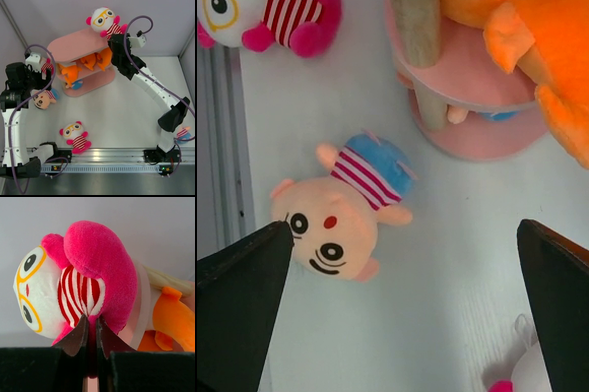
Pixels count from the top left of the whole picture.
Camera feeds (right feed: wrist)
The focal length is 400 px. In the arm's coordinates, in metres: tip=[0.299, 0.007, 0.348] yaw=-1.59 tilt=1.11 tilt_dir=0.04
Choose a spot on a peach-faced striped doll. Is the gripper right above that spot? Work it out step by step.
Peach-faced striped doll: pixel (329, 225)
Spot straight below the gripper: (440, 261)
Offset right in the picture ≈ -0.106 m
Offset up in the picture ≈ 0.032 m
Picture right, in the arm's axes = (cos(yaw), sin(yaw)) = (cos(-1.59), sin(-1.59)) = (-0.019, -1.000)
Picture up, in the arm's axes = (-sin(yaw), cos(yaw)) = (1.000, -0.019)
Move = offset right * picture right + offset up * picture up = -0.106 * (-0.019, -1.000) + 0.032 * (1.000, -0.019) = (0.034, 0.105) m
New position = tip + move = (0.299, 0.007) + (0.034, 0.105) = (0.333, 0.112) m
Length of the move = sqrt(0.034^2 + 0.105^2) = 0.110 m
Lined up (within 0.02 m)? 0.110 >= 0.02, so no
